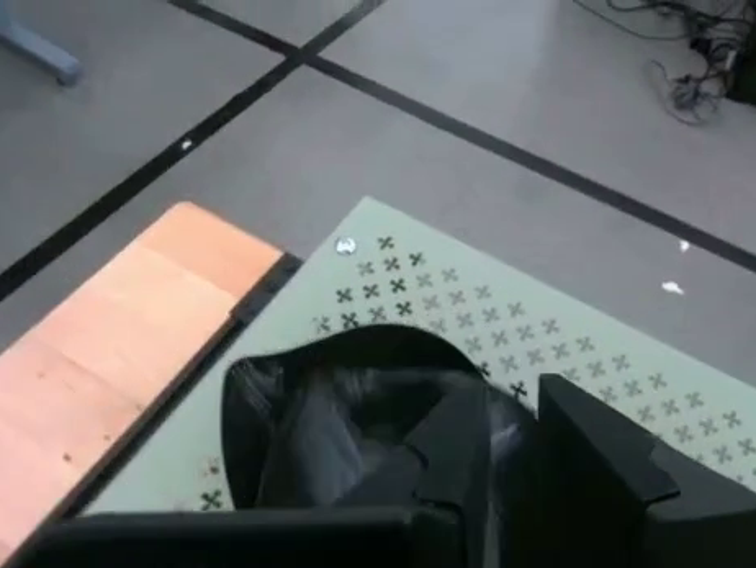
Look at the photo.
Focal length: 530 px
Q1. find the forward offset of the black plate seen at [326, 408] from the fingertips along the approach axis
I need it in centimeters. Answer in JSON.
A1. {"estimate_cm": 5.3}

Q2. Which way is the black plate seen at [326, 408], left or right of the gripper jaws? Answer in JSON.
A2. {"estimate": "left"}

